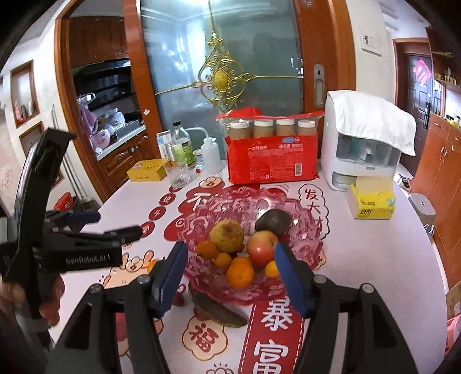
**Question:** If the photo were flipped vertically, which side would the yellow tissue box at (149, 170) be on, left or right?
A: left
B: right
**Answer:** A: left

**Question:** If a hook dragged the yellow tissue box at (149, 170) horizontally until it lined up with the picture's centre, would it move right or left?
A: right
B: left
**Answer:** A: right

